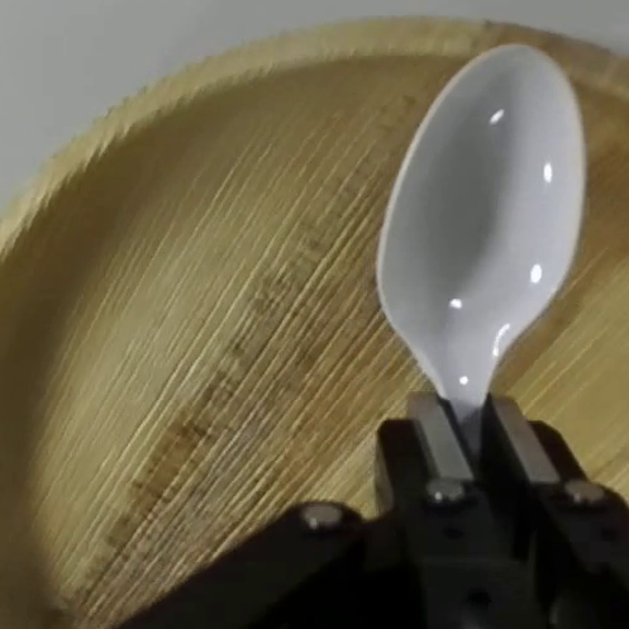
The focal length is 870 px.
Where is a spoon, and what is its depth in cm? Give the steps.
Pixel: (484, 214)
Endpoints: (391, 197), (563, 278)
Apparent size = √((563 - 391)² + (278 - 197)²) = 190 px
Real size ≈ 3.6 cm
Distance from the camera = focal length × real size / apparent size = 870 × 3.6 / 190 = 16.5 cm
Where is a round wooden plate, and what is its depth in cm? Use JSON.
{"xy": [168, 370], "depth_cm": 23.4}
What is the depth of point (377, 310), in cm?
22.6
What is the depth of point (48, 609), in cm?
25.0
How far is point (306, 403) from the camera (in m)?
0.234
